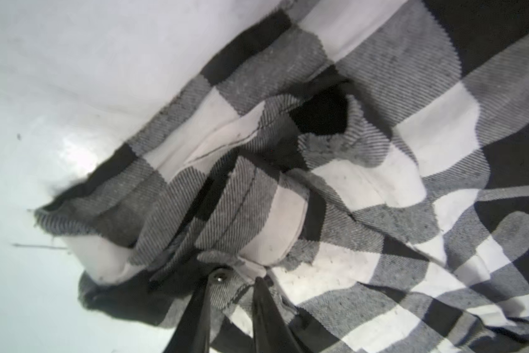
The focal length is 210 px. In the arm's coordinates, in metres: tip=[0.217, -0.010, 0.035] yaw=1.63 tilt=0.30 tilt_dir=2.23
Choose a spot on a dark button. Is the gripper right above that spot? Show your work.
Dark button: at (219, 275)
Where the gripper would land: (232, 290)
Error right in the picture ≈ -0.005 m
Error up in the picture ≈ 0.009 m
Picture right, in the arm's axes = (cos(yaw), sin(yaw)) = (cos(1.63), sin(1.63)) = (-0.059, 0.998)
Picture up, in the arm's axes = (-sin(yaw), cos(yaw)) = (-0.998, -0.059)
Move = error right * picture right + error up * picture up = -0.005 * (-0.059, 0.998) + 0.009 * (-0.998, -0.059) = (-0.009, -0.006) m
Goal = tip + move = (0.217, -0.010) + (-0.009, -0.006) = (0.208, -0.016) m
Length of the move = sqrt((-0.009)^2 + (-0.006)^2) = 0.011 m
Lined up (within 0.02 m)? 0.011 < 0.02, so yes
